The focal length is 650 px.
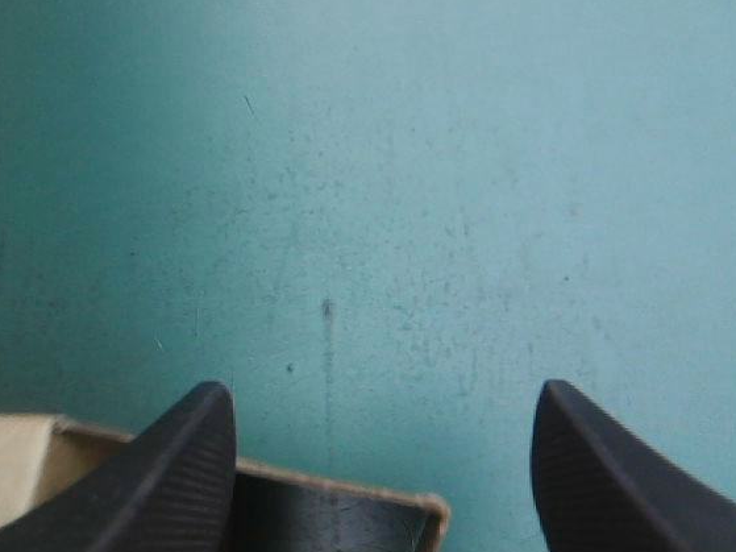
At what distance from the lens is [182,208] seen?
0.386 meters

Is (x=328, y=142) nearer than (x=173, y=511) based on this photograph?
No

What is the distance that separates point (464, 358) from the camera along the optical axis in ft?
1.147

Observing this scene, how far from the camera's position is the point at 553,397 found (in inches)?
4.37

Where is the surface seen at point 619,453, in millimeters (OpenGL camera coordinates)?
(35, -25, -92)

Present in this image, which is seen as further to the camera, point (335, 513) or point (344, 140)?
point (344, 140)

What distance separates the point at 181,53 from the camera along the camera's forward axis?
16.27 inches

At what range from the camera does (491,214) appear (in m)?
0.371

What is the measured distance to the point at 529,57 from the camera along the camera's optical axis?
0.395m

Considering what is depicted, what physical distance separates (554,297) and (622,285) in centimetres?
3.6

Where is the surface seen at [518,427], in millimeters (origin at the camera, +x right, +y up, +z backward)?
(77, -78, -338)

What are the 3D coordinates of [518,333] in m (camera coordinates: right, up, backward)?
(0.081, -0.031, -0.351)

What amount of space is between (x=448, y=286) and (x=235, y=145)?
0.155m

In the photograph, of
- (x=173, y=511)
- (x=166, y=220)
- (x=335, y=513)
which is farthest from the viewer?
(x=166, y=220)

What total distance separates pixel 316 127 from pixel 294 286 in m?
0.101

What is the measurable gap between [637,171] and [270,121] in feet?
0.715

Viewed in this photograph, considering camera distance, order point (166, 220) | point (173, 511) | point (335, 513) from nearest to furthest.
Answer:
point (173, 511)
point (335, 513)
point (166, 220)

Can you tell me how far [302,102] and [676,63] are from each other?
0.225 metres

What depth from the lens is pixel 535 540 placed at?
32.4 cm

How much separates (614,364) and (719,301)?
66 millimetres

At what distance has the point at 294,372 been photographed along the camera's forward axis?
355 millimetres

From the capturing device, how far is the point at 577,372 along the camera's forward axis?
1.126 feet

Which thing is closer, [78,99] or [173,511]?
[173,511]
